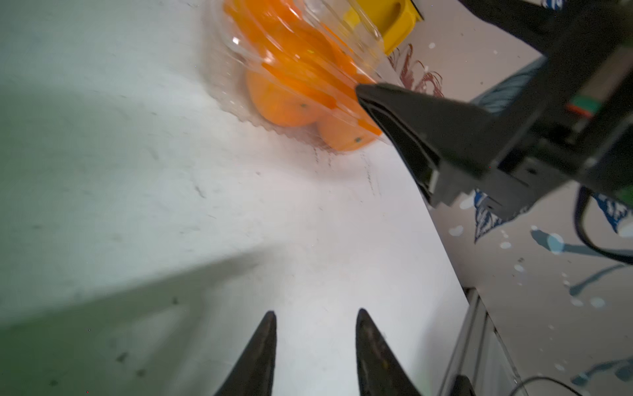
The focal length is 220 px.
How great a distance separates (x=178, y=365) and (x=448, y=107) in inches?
6.24

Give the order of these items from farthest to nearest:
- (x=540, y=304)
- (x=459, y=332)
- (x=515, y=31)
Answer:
(x=540, y=304), (x=459, y=332), (x=515, y=31)

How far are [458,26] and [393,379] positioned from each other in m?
0.527

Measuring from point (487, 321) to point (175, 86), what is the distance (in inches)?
21.99

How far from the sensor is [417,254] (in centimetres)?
31.2

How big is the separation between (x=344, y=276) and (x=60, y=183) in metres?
0.186

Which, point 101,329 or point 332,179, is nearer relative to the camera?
point 101,329

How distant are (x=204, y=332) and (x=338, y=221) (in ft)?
0.457

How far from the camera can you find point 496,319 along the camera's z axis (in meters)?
0.414

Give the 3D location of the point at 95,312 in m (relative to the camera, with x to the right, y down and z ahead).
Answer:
(-0.091, 0.046, 0.092)

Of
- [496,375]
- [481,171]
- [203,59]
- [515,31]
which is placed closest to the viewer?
[481,171]

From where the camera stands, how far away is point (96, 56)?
0.126 meters

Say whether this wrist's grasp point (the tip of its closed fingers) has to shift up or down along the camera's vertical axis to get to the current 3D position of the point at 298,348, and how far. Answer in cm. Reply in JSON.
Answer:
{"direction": "down", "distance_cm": 4.5}

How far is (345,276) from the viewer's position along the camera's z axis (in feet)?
0.654

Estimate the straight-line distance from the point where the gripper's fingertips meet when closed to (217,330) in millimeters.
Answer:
60

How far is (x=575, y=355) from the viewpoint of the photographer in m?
0.347

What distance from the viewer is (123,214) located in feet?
0.358

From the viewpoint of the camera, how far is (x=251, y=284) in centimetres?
14.0

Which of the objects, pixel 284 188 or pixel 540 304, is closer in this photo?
pixel 284 188

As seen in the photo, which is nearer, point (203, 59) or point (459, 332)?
point (203, 59)

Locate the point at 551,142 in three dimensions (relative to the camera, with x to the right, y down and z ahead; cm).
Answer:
(7.6, -1.5, 7.2)

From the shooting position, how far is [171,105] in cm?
14.7

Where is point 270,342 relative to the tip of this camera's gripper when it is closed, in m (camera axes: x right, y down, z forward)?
(-0.016, -0.001, -0.016)

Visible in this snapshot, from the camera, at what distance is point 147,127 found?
13.1cm

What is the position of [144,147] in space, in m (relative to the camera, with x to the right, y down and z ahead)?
(-0.097, -0.025, 0.126)

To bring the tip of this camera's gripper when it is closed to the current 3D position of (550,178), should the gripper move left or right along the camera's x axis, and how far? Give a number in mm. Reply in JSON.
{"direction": "right", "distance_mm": 79}
